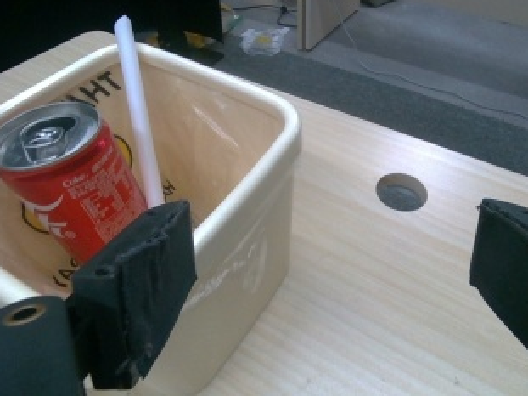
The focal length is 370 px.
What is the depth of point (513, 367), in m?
0.257
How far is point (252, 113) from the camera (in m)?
0.228
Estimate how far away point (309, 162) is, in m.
0.390
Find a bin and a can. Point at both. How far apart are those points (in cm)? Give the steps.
Bin: at (247, 235), depth: about 18.5 cm
Can: at (67, 187), depth: about 18.3 cm
Offset across the image: about 9.3 cm
Depth offset = 18.5 - 18.3 = 0.2 cm
Total distance = sqrt(offset across the image^2 + depth offset^2) = sqrt(9.3^2 + 0.2^2) = 9.3 cm
